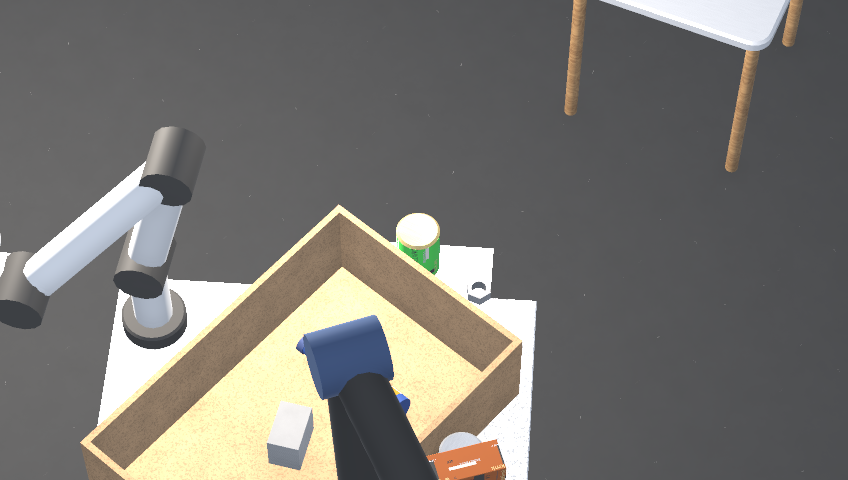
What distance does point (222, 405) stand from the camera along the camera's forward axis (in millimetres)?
4078

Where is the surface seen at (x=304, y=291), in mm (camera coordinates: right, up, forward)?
(-202, -87, 4165)

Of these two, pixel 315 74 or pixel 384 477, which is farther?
pixel 315 74

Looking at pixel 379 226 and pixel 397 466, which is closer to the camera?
pixel 397 466

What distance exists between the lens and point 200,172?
5.39m

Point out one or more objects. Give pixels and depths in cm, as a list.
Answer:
- can [420, 240]: 413.1 cm

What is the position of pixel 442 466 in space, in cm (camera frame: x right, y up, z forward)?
(2.8, -34.3, 372.2)

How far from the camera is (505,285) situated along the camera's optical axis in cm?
522.9

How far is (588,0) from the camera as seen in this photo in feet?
18.56

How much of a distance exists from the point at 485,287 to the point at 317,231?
0.32 m

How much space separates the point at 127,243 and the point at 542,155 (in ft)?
5.29

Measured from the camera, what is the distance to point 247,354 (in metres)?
4.13

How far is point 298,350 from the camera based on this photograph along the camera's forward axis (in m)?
4.10

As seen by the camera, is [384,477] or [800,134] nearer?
[384,477]

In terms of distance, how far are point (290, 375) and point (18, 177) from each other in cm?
147.8

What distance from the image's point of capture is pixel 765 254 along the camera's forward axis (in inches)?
207.64

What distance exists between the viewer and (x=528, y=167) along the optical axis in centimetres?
539.8

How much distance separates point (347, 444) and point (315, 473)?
2.431 ft
